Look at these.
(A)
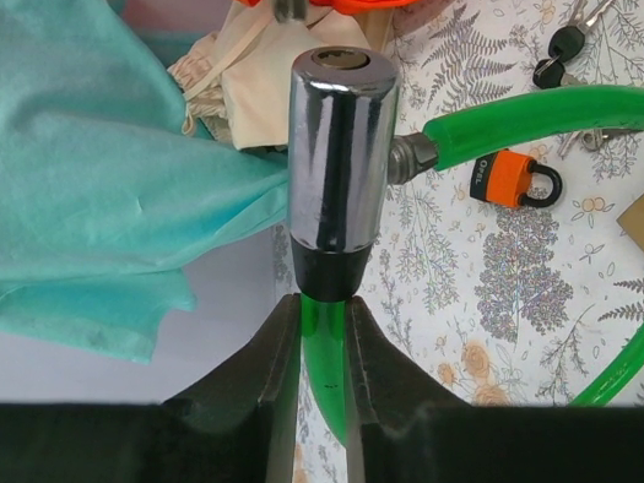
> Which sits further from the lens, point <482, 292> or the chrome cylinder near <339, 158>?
Point <482, 292>
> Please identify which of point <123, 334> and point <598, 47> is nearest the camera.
Point <598, 47>
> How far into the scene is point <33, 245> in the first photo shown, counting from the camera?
Approx. 46.5 cm
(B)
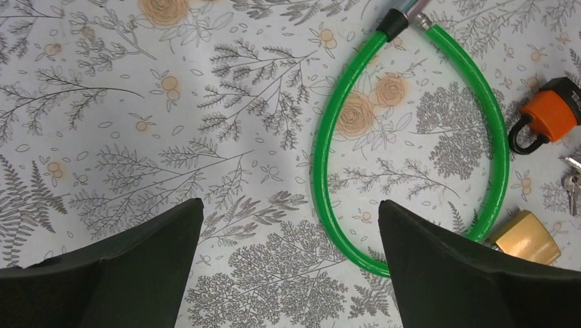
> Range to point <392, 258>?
Approx. 12.6 cm
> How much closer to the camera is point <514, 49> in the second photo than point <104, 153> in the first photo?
25.5 cm
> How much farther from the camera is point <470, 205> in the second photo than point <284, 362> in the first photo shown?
19.4 cm
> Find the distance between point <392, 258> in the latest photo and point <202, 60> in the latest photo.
Approx. 21.4 cm
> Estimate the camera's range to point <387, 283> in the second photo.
Approx. 28.7 cm
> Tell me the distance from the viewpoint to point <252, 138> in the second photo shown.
Approx. 26.4 cm
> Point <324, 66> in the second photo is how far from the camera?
Approx. 26.5 cm
